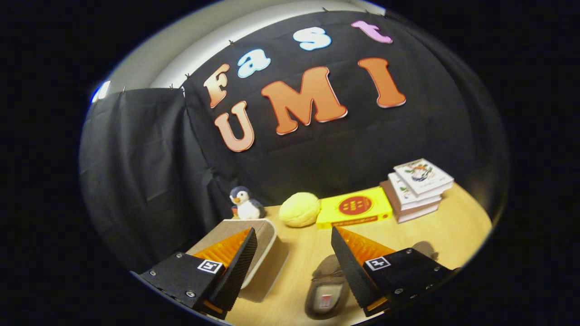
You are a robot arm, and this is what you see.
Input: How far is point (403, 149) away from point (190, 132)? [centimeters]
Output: Close to 145.2 cm.
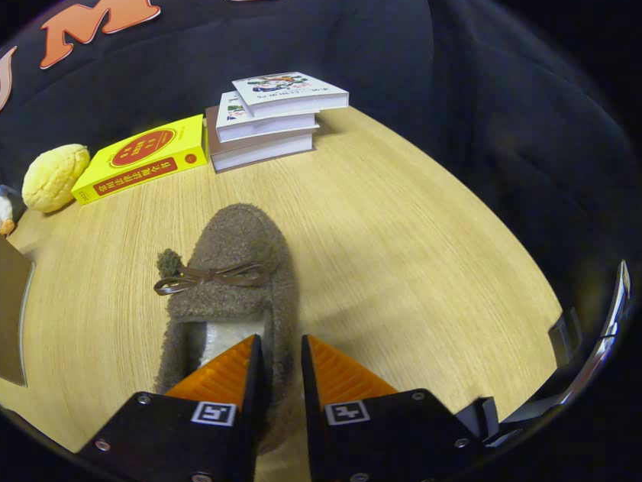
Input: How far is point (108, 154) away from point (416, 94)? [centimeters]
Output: Close to 88.5 cm.
